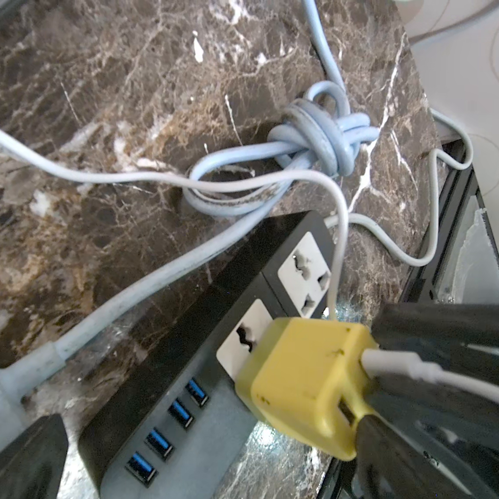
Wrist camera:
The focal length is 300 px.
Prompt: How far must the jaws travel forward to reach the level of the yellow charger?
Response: Approx. 1.5cm.

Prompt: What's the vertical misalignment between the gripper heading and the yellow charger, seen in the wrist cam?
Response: 0.5cm up.

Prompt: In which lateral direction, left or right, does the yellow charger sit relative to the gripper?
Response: Right.

